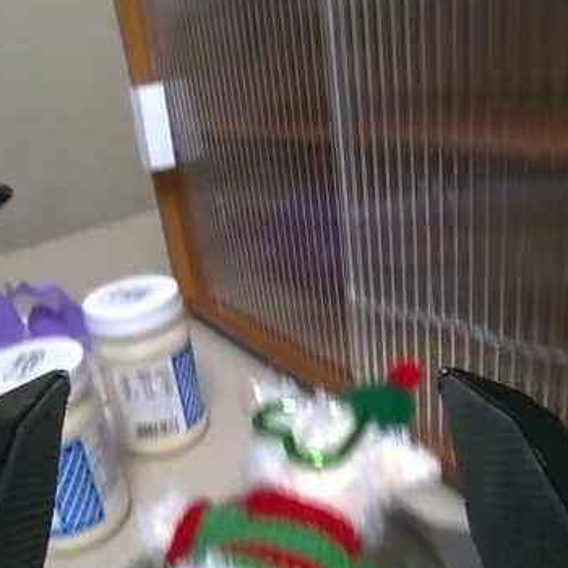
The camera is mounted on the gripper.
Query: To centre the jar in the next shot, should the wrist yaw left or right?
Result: left
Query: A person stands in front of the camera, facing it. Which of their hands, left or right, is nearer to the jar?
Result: right
